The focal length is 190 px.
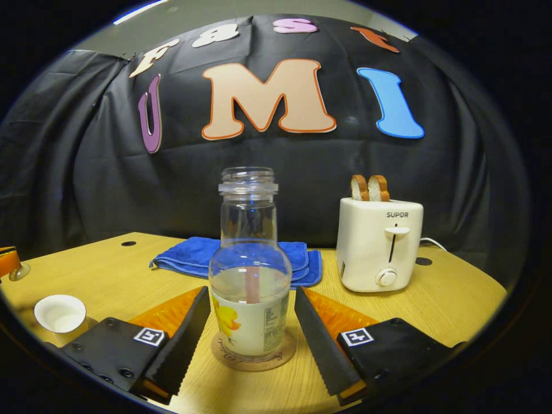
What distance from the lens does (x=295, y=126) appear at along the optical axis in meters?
0.43

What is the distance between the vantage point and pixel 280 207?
482mm

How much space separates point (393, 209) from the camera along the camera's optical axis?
8.66 inches

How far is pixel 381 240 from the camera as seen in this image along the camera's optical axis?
23.0 cm

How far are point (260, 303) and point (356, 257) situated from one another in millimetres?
203

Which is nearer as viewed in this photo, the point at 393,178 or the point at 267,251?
the point at 267,251

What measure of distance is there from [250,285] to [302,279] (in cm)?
22.6

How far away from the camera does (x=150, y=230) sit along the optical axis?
1.940 feet

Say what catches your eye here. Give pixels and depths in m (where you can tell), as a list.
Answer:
- table [451,298]
- bottle [250,276]: 0.105 m
- teacup [60,313]
- towel [195,255]: 0.383 m
- toaster [378,244]: 0.233 m
- round cork coaster [257,365]

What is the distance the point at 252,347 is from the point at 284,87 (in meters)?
0.59

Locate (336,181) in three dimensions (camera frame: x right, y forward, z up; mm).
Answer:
(155, 446, 72)

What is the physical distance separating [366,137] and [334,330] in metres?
0.48

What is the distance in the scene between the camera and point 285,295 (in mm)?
116

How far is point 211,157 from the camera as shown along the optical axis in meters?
0.49

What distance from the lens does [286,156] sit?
45.3cm

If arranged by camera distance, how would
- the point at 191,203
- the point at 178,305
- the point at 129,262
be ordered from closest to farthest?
the point at 178,305 → the point at 129,262 → the point at 191,203

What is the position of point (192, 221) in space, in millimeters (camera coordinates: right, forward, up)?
(-268, 546, -53)

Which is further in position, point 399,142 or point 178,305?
point 399,142
